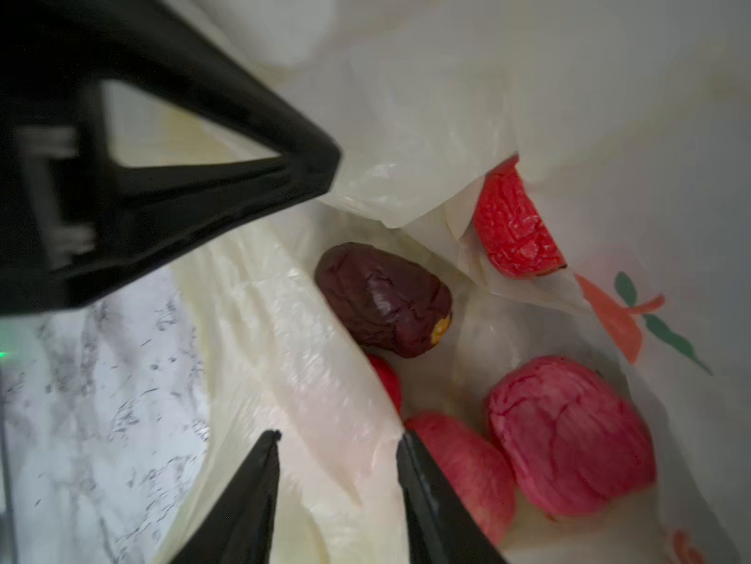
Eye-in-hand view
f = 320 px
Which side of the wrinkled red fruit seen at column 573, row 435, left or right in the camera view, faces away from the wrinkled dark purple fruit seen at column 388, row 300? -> Right
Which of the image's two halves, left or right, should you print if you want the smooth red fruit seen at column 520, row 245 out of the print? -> Left
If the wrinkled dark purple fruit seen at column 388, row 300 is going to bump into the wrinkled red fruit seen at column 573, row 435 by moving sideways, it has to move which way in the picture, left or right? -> Right
